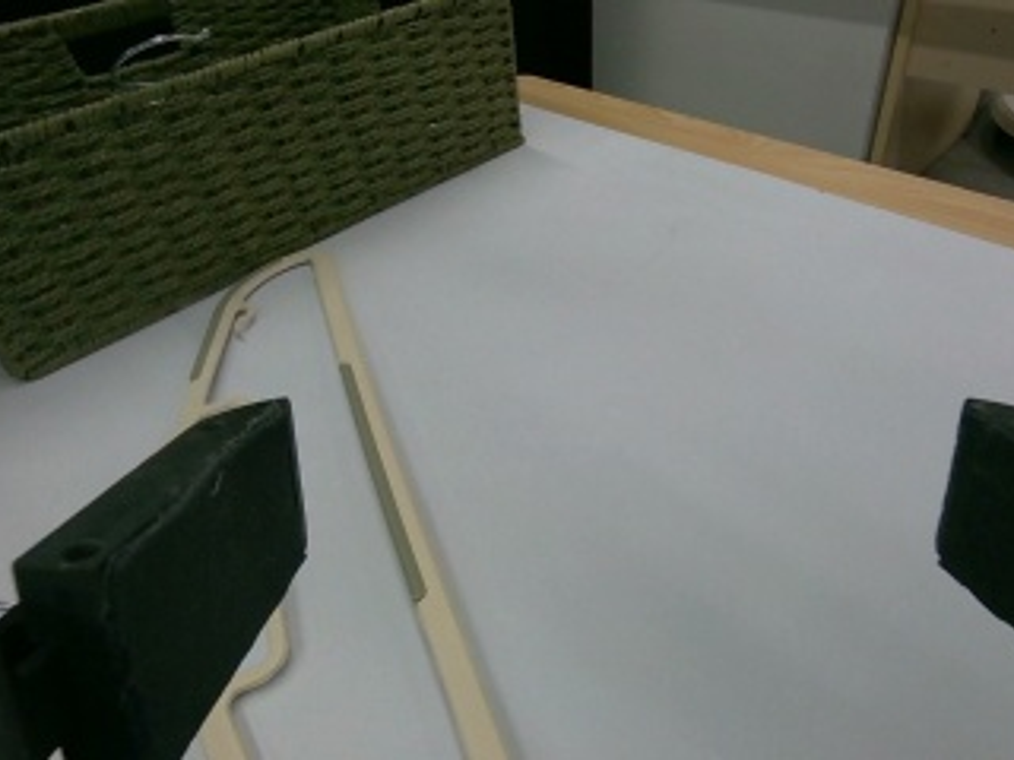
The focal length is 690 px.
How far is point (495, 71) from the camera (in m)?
0.49
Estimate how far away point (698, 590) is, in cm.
24.7
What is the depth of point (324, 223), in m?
0.45
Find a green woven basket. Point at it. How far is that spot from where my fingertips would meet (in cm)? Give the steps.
Where the fingertips would meet: at (610, 420), depth ≈ 11.2 cm
Green woven basket: at (80, 220), depth ≈ 35.8 cm
Ahead = object depth - fingertip depth = 35.8 - 11.2 = 24.6 cm
Right of the fingertips ≈ -25.8 cm
Down from the fingertips ≈ -9.0 cm
Total distance = sqrt(ahead^2 + right^2 + down^2) = sqrt(24.6^2 + (-25.8)^2 + (-9.0)^2) = 36.8 cm
